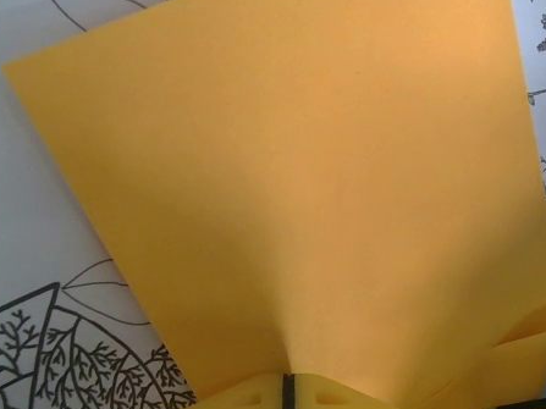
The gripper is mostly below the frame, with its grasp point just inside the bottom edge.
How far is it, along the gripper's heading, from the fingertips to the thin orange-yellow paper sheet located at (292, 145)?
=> ~0.5 inches
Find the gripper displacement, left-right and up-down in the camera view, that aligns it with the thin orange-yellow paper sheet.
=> 0.0 inches to the right, 1.9 inches up
